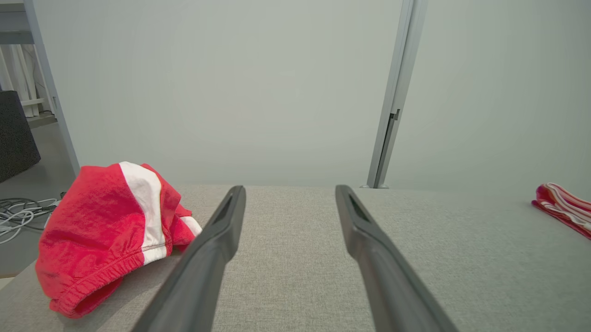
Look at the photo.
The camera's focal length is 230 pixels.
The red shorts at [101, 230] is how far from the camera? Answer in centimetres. approx. 22.8 centimetres
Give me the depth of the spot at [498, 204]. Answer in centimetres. approx. 44.8 centimetres
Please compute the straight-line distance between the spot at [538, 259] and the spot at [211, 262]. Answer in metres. approx. 0.431 metres
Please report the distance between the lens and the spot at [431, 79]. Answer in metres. approx. 0.675 metres
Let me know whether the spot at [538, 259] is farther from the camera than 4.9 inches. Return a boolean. true
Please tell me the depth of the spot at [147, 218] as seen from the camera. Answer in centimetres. approx. 24.7 centimetres
